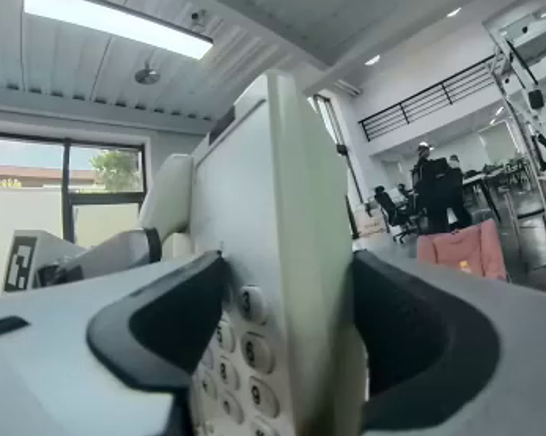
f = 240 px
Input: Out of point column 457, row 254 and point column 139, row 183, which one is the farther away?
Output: It's point column 139, row 183.
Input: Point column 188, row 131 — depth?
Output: It's 9.8 ft away.
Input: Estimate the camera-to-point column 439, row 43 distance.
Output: That's 16.1 ft.
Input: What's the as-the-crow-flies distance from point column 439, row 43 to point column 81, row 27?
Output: About 28.0 ft apart.
